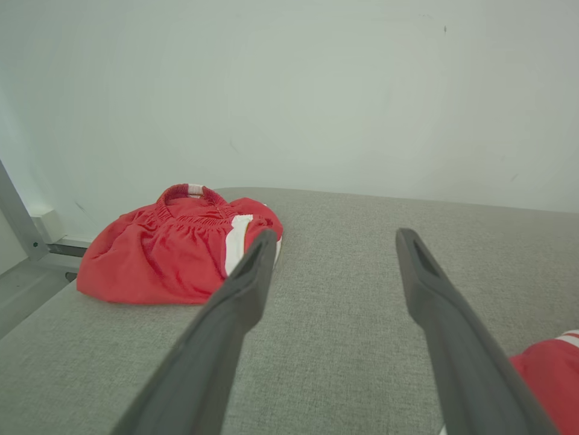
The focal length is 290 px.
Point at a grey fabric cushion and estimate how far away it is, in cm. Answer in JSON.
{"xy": [333, 375], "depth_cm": 19.8}
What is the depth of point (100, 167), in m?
0.676
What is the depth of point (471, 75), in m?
0.494
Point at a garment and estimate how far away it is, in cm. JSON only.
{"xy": [161, 257], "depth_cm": 27.2}
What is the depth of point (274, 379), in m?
0.196
